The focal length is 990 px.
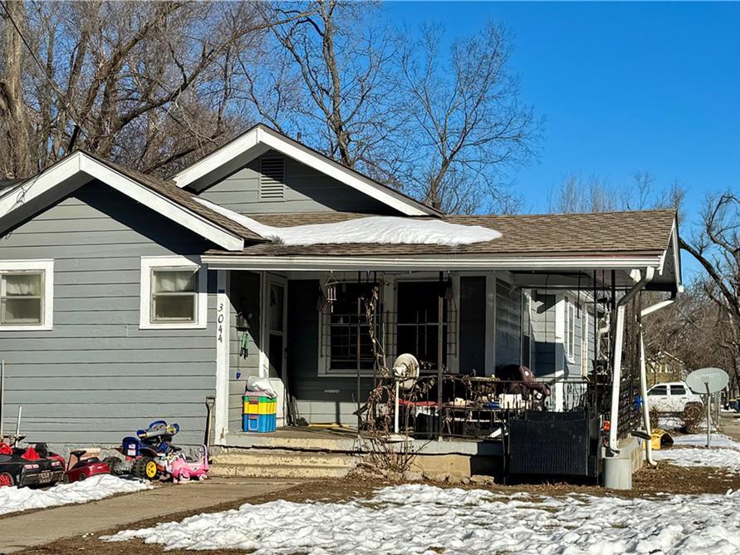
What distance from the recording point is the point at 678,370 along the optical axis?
6049cm

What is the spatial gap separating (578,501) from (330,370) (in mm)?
5744

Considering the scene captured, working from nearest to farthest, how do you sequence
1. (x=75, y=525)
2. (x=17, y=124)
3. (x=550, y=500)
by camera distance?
(x=75, y=525) → (x=550, y=500) → (x=17, y=124)

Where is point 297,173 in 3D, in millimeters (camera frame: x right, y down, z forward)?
(-1220, -1760, 16659)

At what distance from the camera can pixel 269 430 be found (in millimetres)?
14277

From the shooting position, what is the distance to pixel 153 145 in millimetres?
28326

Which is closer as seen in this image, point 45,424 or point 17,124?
point 45,424

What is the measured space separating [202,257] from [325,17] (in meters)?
18.7

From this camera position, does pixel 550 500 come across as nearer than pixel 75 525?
No

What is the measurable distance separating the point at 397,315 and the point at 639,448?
420 centimetres

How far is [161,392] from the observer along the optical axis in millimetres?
13936

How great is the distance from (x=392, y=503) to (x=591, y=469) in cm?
299

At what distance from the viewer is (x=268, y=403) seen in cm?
1421

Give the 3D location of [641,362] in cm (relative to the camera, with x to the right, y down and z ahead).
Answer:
(431, 135, 1566)

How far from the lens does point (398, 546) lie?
802cm

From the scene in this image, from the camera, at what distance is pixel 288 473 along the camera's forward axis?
13.3 metres

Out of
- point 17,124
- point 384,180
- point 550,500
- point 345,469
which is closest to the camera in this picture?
point 550,500

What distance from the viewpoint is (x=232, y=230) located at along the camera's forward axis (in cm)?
1364

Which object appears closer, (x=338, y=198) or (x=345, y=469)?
(x=345, y=469)

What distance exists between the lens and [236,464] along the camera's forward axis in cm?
1346

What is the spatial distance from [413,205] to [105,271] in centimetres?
498

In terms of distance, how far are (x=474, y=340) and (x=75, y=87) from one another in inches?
664

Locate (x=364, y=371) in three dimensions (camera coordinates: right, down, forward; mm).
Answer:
(-90, 1466, 15344)
